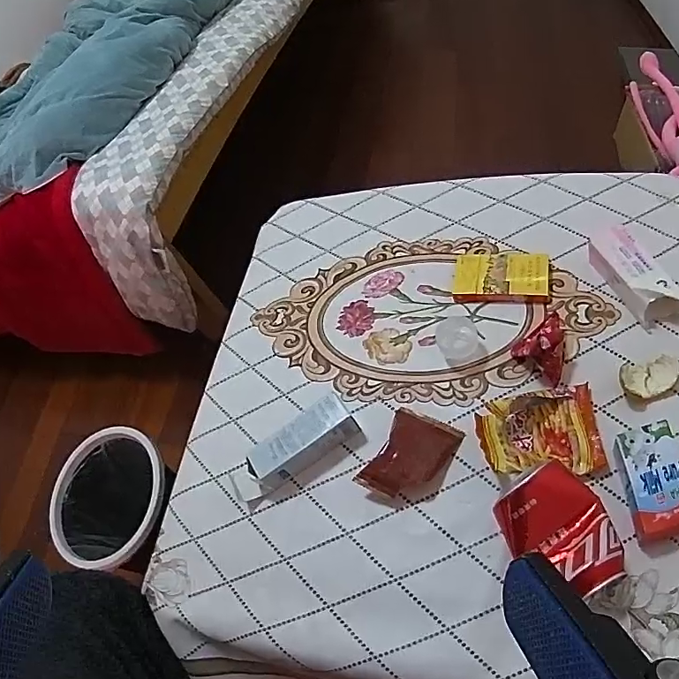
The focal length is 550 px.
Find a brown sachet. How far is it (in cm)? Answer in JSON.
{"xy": [404, 458], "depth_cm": 44.3}
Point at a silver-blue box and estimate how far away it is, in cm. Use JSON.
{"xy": [303, 445], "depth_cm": 48.4}
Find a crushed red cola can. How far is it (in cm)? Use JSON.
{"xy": [559, 516], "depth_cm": 34.3}
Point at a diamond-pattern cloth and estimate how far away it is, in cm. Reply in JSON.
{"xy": [369, 595], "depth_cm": 42.4}
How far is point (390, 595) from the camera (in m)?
0.416
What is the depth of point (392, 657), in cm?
38.9
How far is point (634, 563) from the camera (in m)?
0.336
